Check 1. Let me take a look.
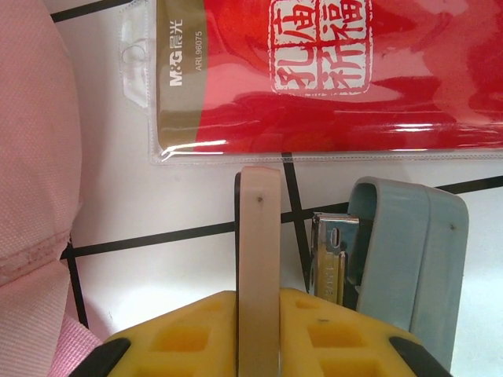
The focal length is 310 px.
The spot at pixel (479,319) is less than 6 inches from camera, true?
Yes.
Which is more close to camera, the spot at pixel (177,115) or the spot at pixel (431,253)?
The spot at pixel (431,253).
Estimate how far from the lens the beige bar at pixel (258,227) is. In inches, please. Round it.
3 inches.
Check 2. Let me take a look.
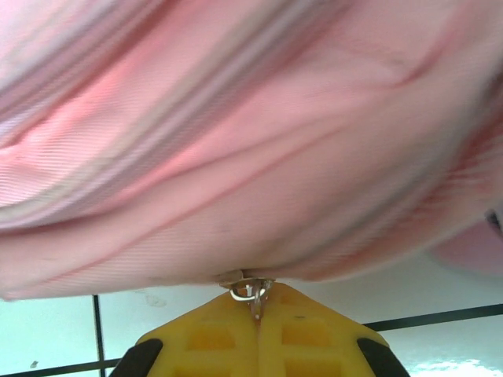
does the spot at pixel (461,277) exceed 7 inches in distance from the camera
No.
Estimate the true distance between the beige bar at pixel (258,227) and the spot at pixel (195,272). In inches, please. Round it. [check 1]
2 inches.
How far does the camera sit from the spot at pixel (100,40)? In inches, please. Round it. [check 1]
5 inches.
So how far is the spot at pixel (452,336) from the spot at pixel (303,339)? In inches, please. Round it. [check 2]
4 inches.
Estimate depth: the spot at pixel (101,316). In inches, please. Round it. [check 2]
7 inches.
